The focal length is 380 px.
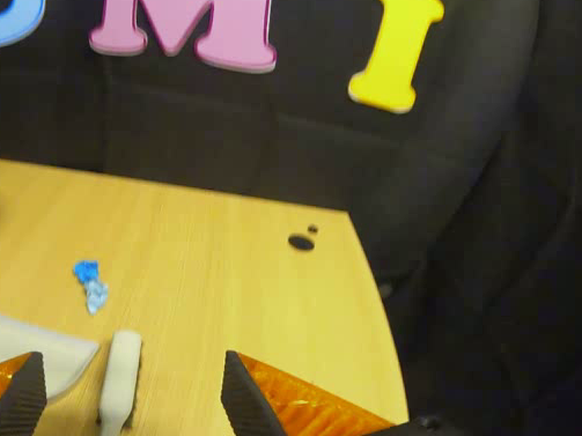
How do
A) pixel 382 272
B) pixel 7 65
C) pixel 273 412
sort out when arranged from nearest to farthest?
pixel 273 412, pixel 7 65, pixel 382 272

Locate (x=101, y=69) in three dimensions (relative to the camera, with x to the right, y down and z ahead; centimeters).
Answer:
(-32.1, -31.1, 55.5)

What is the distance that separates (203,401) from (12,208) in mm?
534

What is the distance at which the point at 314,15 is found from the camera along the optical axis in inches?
21.90

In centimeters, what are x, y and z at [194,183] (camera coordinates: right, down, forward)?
(-20.3, -8.4, 76.6)

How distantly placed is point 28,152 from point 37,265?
13.95 inches

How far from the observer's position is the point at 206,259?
2.013ft

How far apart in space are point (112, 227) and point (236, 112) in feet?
1.105

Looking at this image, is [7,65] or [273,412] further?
[7,65]

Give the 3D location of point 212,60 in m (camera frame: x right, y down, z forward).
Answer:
(-0.117, -0.310, 0.586)

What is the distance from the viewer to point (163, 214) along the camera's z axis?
0.684m

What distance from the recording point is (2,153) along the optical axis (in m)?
0.624

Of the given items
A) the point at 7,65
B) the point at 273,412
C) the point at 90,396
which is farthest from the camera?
the point at 7,65

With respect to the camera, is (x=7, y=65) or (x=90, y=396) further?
(x=7, y=65)

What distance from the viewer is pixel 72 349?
380 mm

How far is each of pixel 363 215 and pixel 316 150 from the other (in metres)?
0.232

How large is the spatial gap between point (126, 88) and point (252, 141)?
27.0cm

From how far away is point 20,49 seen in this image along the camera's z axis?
481 mm

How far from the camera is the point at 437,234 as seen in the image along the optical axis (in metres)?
0.956

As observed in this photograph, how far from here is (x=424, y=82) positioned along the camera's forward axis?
0.667m

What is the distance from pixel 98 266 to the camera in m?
0.509

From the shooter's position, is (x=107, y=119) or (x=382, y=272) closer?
(x=107, y=119)

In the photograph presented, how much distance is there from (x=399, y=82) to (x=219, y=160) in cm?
41.1
